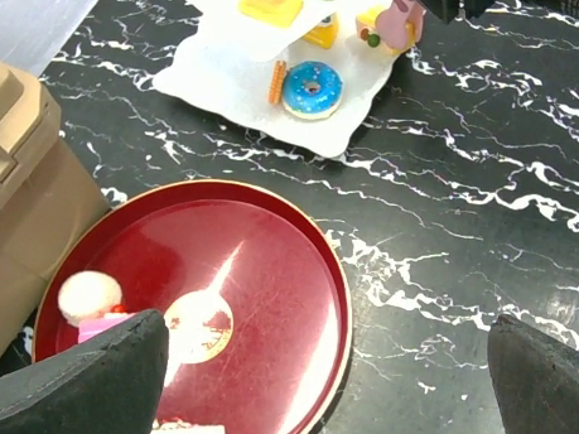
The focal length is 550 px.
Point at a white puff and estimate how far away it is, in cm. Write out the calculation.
Pixel: (90, 293)
Opposite edges: (80, 273), (97, 316)
Size in the image = sqrt((97 - 80)^2 + (316 - 273)^2) = 46 px
True size ≈ 4.6 cm
Depth = focal length * true size / size in the image = 550 * 4.6 / 46 = 55.0 cm
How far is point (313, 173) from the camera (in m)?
0.593
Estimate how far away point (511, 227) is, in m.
0.554
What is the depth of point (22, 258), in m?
0.490
